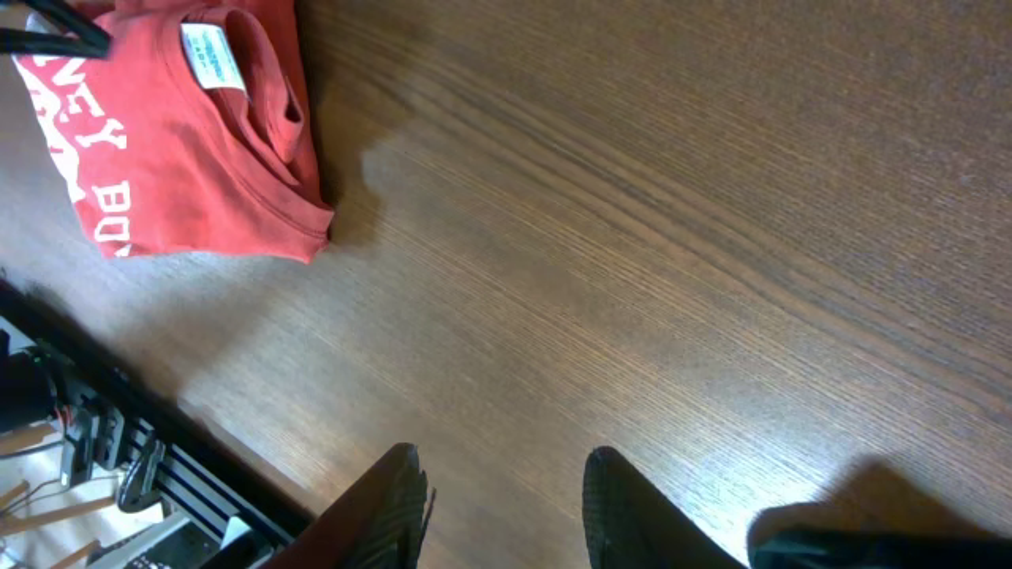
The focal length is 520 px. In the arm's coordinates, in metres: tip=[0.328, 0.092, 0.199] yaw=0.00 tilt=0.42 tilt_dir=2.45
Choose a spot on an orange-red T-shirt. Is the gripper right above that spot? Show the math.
Orange-red T-shirt: at (184, 158)
Where the gripper would land: (625, 288)
Gap right in the image ≈ -0.278 m
Gap up in the image ≈ 0.075 m
Image right, in the arm's axes = (cos(yaw), sin(yaw)) = (cos(0.00), sin(0.00)) = (1.000, 0.000)
Image up, in the arm's axes = (-sin(yaw), cos(yaw)) = (0.000, 1.000)
Move = gap right × image right + gap up × image up = -0.278 × (1.000, 0.000) + 0.075 × (0.000, 1.000) = (-0.278, 0.075) m
New position = tip + move = (0.328, 0.092) + (-0.278, 0.075) = (0.050, 0.167) m
Length of the move = √((-0.278)² + 0.075²) = 0.288 m
Lined up (within 0.02 m)? 0.288 ≥ 0.02, so no
